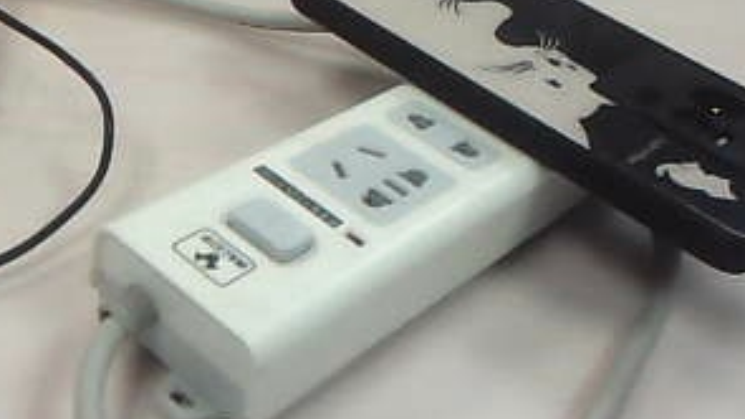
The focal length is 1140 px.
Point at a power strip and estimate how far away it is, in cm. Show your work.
Location: (286, 261)
Edges: (266, 152), (393, 331)
Span in pixels = sqrt((393 - 266)^2 + (331 - 152)^2) = 219 px
True span ≈ 5.8 cm
Depth = focal length * true span / span in pixels = 1140 * 5.8 / 219 = 30.2 cm
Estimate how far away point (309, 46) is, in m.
0.43
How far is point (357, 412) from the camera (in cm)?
28.8
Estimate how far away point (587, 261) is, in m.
0.35
